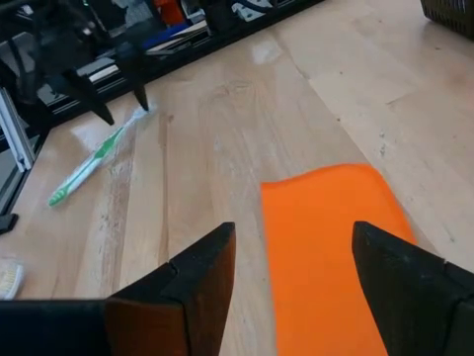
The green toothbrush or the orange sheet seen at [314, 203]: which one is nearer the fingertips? the orange sheet
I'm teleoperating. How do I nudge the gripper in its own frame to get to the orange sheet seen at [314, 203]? 30 mm to the right, then 51 mm down, then 134 mm forward
